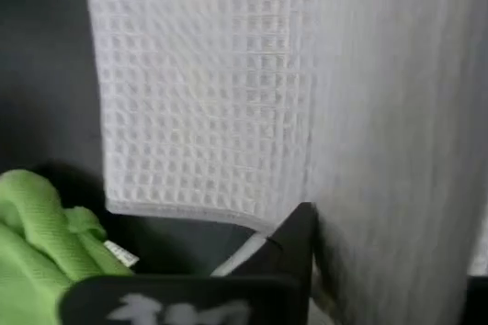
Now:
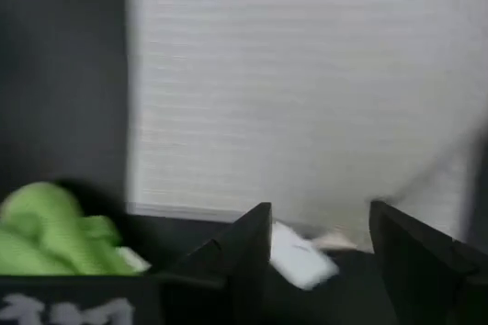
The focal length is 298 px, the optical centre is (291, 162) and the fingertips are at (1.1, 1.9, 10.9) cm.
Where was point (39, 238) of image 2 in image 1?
[24, 231]
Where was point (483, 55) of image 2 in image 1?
out of view
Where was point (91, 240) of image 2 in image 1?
[73, 234]
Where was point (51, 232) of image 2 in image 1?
[29, 227]
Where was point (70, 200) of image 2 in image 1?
[48, 190]
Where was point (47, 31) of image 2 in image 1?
out of view
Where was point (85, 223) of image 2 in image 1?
[64, 216]
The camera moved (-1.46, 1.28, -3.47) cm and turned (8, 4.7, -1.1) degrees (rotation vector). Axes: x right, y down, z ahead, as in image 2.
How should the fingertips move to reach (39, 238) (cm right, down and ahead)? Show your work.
In image 1: (24, 231)
Lens distortion: small
Corrected for the turn = (24, 231) rotated by (-8, -4.7, 1.1) degrees = (-40, 279)
Parallax in x = -40 - 39 = -79 px
Pixels from centre = -40 - 291 = -331 px
Depth = (focal length * move right - pixels from centre * move ahead) / parallax = (298 * (-1.46) - (-331) * (-3.47)) / (-79) = (-435.08 - 1148.57) / (-79) = -1583.65 / (-79) = 20.0 cm
Right of the camera ~ -17.1 cm
Down from the camera ~ 5.2 cm
Offset = (right, down, depth) - fingertips = (-17.1, 5.2, 20.0) - (1.1, 1.9, 10.9) = (-18.2, 3.3, 9.1) cm
Would closing now pinch that exact spot? no
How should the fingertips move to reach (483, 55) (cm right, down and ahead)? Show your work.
In image 1: out of view, so can't triangulate
Estimated depth ~ 14.1 cm
Right of the camera = (x - centre x) * depth / focal length = (483 - 291) * 14.1 / 298 = 9.1 cm
Down from the camera = (y - centre y) * depth / focal length = (55 - 162) * 14.1 / 298 = -5.1 cm
Offset = (right, down, depth) - fingertips = (9.1, -5.1, 14.1) - (1.1, 1.9, 10.9) = (8.0, -7.0, 3.2) cm
Would closing now pinch that exact spot? no
